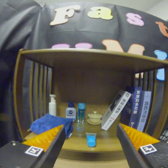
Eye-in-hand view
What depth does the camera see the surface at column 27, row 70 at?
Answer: 689 mm
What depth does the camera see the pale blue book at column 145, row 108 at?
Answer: 349 mm
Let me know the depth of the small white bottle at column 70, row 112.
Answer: 548 mm
